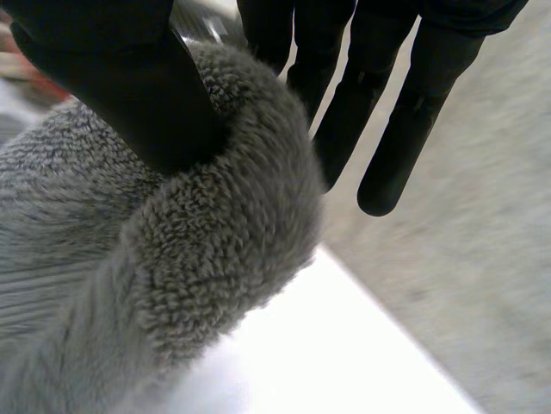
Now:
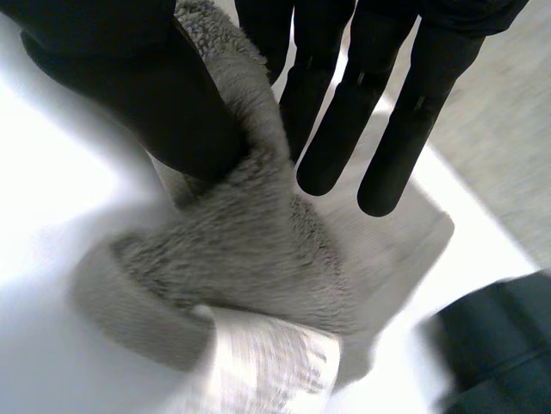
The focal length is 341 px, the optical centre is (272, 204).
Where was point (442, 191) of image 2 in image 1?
[429, 398]
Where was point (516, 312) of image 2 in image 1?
out of view
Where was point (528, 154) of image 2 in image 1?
[484, 347]
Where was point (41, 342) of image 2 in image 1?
out of view
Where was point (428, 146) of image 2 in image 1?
[405, 336]
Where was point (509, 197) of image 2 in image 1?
[477, 381]
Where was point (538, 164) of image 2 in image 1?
[493, 355]
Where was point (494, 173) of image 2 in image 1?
[462, 360]
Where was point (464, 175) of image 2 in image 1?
[438, 360]
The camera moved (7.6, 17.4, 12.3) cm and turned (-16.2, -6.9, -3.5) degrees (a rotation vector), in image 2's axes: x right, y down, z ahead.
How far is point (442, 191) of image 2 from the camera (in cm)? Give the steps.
Match in image 1: (429, 398)
Lens distortion: small
With the camera's turn undone = (429, 398) rotated by (16.2, 6.9, 3.5) degrees = (451, 302)
Parallax in y = 302 - 191 = 111 px
Pixels from centre = 302 - 204 = 98 px
Depth = (focal length × move down - pixels from centre × move ahead) / parallax = (341 × 17.4 - 98 × 12.3) / 111 = (5933.4 - 1205.4) / 111 = 4728 / 111 = 42.6 cm
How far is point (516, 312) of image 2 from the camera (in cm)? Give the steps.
Match in image 1: out of view, so can't triangulate
Depth by eye ≈ 17.5 cm
